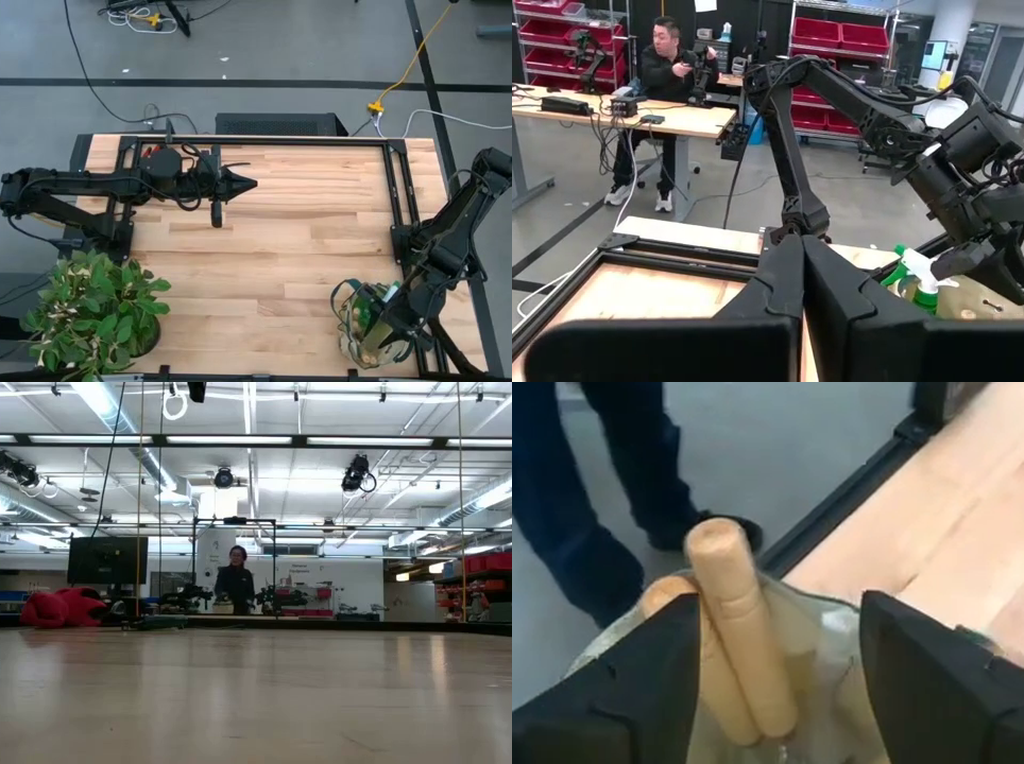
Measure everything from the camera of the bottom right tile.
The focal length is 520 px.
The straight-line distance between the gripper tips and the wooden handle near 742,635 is 37 mm.
